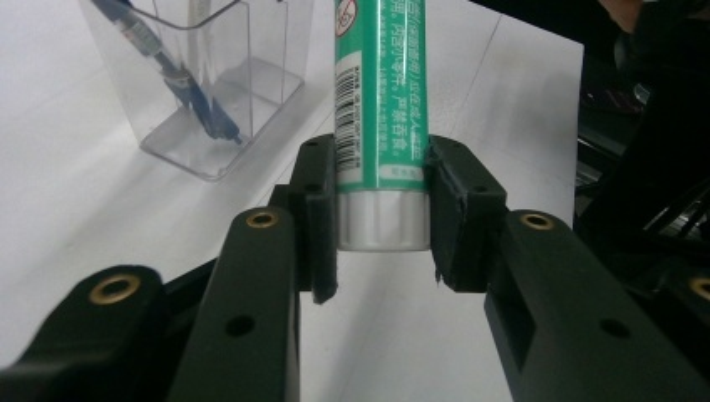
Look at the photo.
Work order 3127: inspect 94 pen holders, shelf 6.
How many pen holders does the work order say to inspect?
The work order says to inspect 94 pen holders.

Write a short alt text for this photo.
Robot gripper holding a green tube

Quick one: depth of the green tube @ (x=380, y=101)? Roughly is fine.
Along the camera's viewing axis, the green tube @ (x=380, y=101) is 4 in out.

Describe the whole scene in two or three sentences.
A black gripper holds a green tube with a white end and printed Chinese text above a white table. To the left is a clear plastic holder with a blue pen in it. The area beyond the table on the right is dark.

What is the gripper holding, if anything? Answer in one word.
Tube

